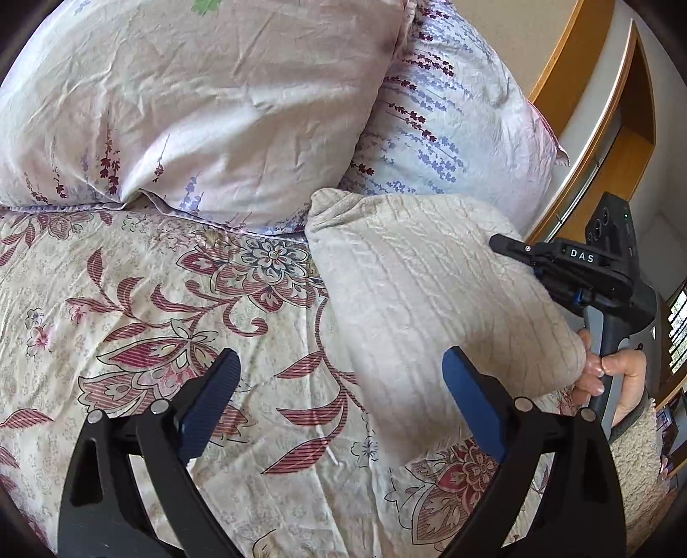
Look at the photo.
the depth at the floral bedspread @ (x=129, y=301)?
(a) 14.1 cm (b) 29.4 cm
(a)
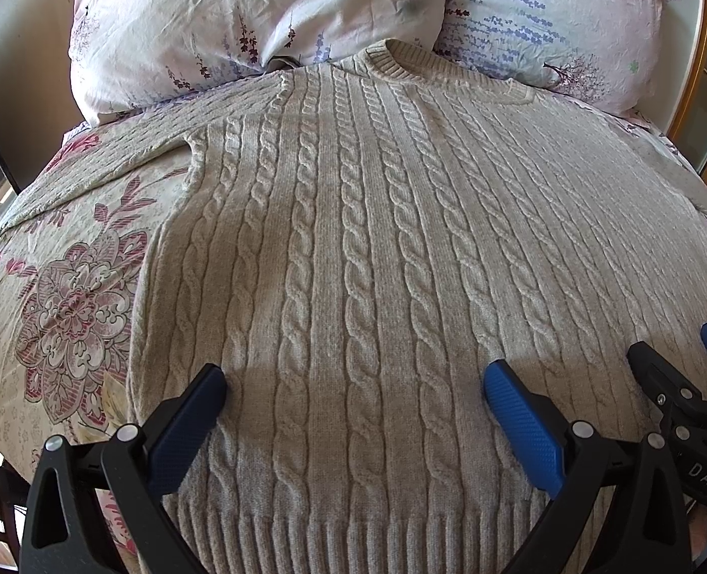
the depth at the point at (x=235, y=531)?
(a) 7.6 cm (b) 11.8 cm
(a)
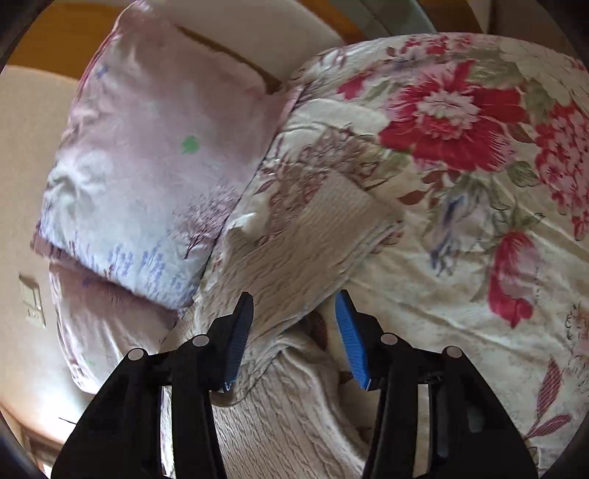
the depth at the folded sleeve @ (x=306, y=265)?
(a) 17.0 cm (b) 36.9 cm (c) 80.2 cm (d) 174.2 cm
(a)
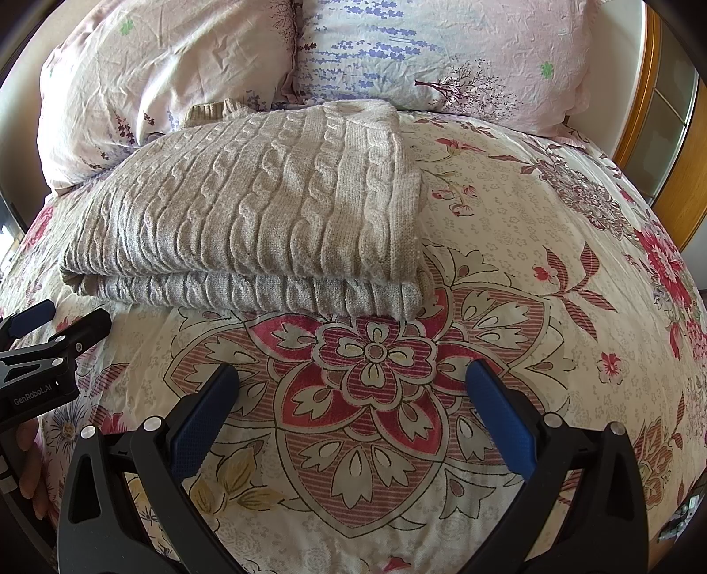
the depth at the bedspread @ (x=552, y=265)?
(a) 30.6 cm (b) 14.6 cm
(b)
